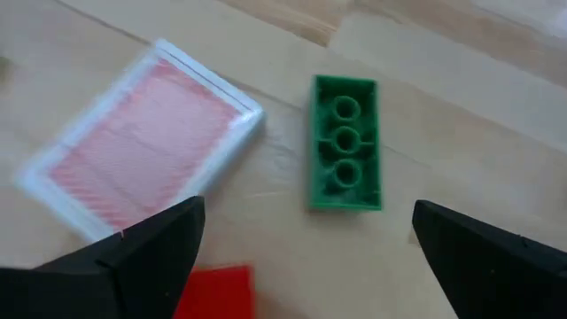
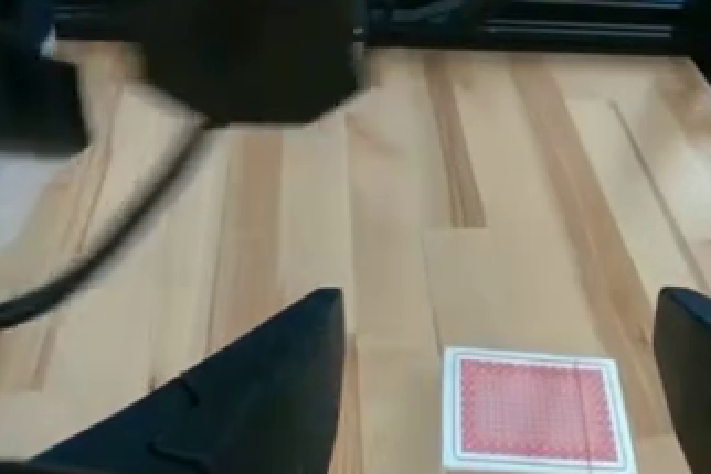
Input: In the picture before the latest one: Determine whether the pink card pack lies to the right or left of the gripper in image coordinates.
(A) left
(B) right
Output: A
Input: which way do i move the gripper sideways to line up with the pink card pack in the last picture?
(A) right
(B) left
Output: A
